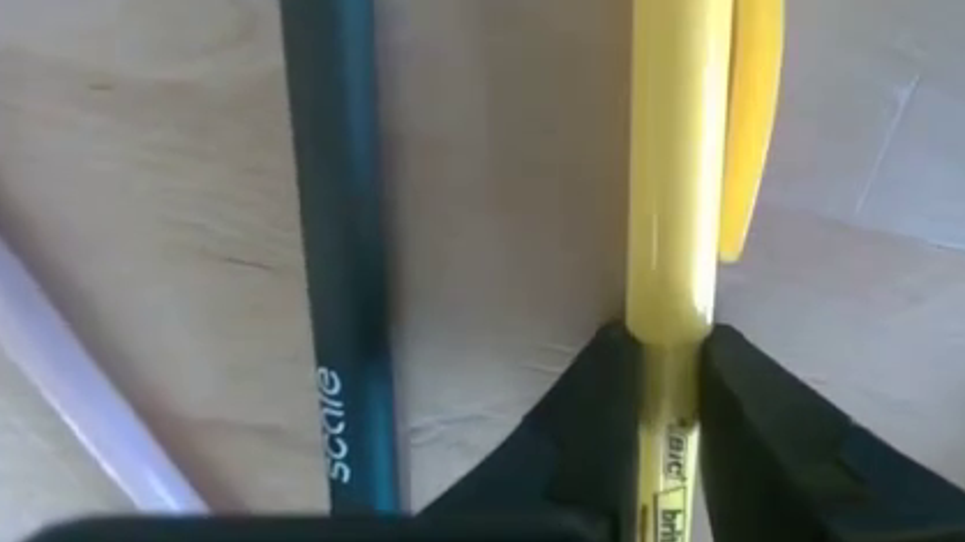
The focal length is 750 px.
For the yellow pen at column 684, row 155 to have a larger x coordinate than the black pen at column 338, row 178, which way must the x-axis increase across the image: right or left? right
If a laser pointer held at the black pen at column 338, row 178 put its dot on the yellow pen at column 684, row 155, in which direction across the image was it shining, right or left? right
